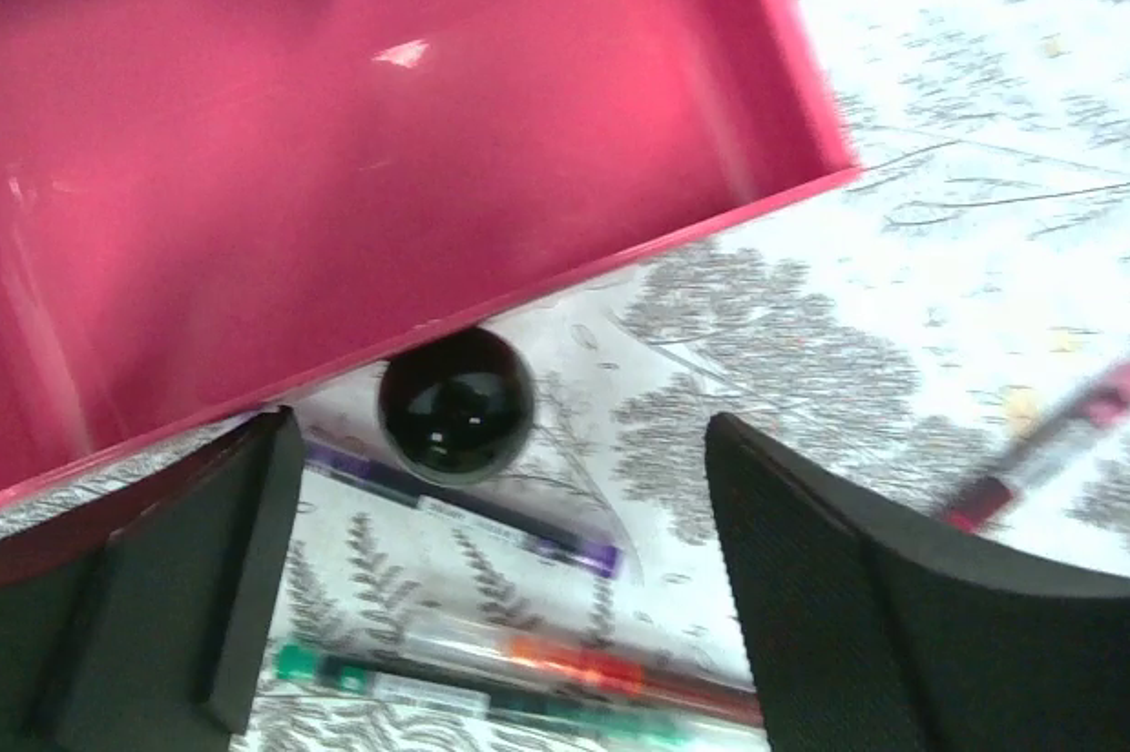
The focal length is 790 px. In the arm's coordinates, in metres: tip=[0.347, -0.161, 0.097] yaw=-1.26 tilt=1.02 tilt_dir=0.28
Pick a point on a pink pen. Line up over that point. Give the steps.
Pink pen: pixel (1035, 459)
Going straight down, the gripper lands at: (497, 420)
Gap right in the picture ~ 0.165 m
Gap up in the picture ~ -0.008 m
Picture right, in the arm's axes = (cos(yaw), sin(yaw)) = (cos(-1.26), sin(-1.26)) = (0.306, -0.952)
Picture up, in the arm's axes = (-sin(yaw), cos(yaw)) = (0.952, 0.306)
Move = gap right * picture right + gap up * picture up = 0.165 * (0.306, -0.952) + (-0.008) * (0.952, 0.306) = (0.043, -0.160) m
New position = tip + move = (0.347, -0.161) + (0.043, -0.160) = (0.390, -0.321) m
Distance to move = sqrt(0.043**2 + (-0.160)**2) = 0.166 m
Lined up to begin with (within 0.02 m)? 0.166 >= 0.02, so no
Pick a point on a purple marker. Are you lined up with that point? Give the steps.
Purple marker: pixel (513, 528)
Going straight down, the gripper lands at: (497, 420)
Gap right in the picture ~ 0.009 m
Gap up in the picture ~ -0.028 m
Picture right, in the arm's axes = (cos(yaw), sin(yaw)) = (cos(-1.26), sin(-1.26)) = (0.306, -0.952)
Picture up, in the arm's axes = (-sin(yaw), cos(yaw)) = (0.952, 0.306)
Move = gap right * picture right + gap up * picture up = 0.009 * (0.306, -0.952) + (-0.028) * (0.952, 0.306) = (-0.024, -0.017) m
New position = tip + move = (0.347, -0.161) + (-0.024, -0.017) = (0.323, -0.178) m
Distance to move = sqrt((-0.024)**2 + (-0.017)**2) = 0.029 m
Lined up (within 0.02 m)? 0.029 >= 0.02, so no
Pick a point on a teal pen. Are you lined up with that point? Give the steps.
Teal pen: pixel (395, 683)
Going straight down, the gripper lands at: (497, 420)
Gap right in the picture ~ -0.024 m
Gap up in the picture ~ -0.071 m
Picture right, in the arm's axes = (cos(yaw), sin(yaw)) = (cos(-1.26), sin(-1.26)) = (0.306, -0.952)
Picture up, in the arm's axes = (-sin(yaw), cos(yaw)) = (0.952, 0.306)
Move = gap right * picture right + gap up * picture up = -0.024 * (0.306, -0.952) + (-0.071) * (0.952, 0.306) = (-0.075, 0.001) m
New position = tip + move = (0.347, -0.161) + (-0.075, 0.001) = (0.272, -0.160) m
Distance to move = sqrt((-0.075)**2 + 0.001**2) = 0.075 m
Lined up (within 0.02 m)? 0.075 >= 0.02, so no
